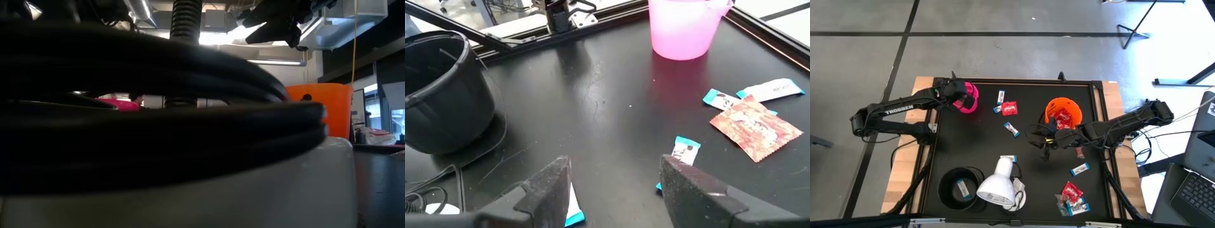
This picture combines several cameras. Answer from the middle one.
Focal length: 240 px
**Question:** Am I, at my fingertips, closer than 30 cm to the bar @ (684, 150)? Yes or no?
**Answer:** Yes

